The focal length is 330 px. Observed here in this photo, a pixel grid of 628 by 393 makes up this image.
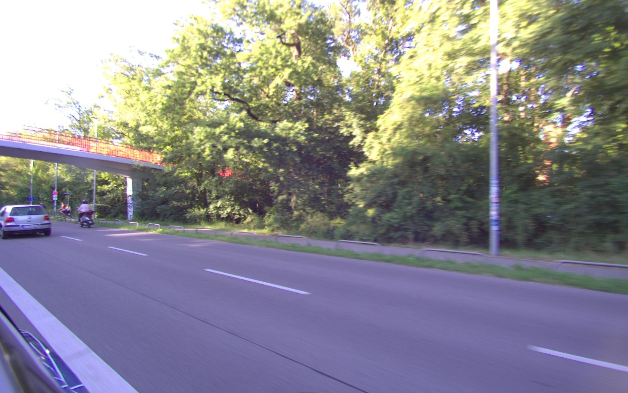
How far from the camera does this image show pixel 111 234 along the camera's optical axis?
1549 cm

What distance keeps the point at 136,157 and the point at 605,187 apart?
3542 cm

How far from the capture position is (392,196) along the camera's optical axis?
1252cm

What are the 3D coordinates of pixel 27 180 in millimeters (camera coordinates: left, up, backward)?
(48180, 2390, -55914)

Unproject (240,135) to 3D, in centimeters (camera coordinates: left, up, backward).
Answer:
(326, 279, -1551)

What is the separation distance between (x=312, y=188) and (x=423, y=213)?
516 cm

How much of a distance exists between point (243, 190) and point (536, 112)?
16753 millimetres

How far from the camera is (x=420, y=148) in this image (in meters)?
12.7

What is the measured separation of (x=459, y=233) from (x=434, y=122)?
17.0ft

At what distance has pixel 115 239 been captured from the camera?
13325 mm

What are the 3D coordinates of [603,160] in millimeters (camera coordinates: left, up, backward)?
(-8710, 998, -9651)

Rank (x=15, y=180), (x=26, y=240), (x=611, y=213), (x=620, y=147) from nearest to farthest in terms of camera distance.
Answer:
(x=611, y=213) < (x=620, y=147) < (x=26, y=240) < (x=15, y=180)

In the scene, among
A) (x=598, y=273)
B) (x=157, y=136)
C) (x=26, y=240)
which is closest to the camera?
(x=598, y=273)

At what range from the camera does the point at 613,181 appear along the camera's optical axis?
31.9 feet

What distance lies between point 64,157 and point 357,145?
77.0 feet

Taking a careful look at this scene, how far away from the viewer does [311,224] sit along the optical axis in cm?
1515

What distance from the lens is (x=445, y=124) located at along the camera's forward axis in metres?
13.1

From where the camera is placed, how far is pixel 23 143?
23029 millimetres

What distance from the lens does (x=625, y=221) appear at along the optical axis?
9903mm

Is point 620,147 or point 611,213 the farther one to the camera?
point 620,147

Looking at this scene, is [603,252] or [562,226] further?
[562,226]

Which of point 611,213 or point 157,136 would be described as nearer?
point 611,213

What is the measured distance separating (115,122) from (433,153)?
43959 mm
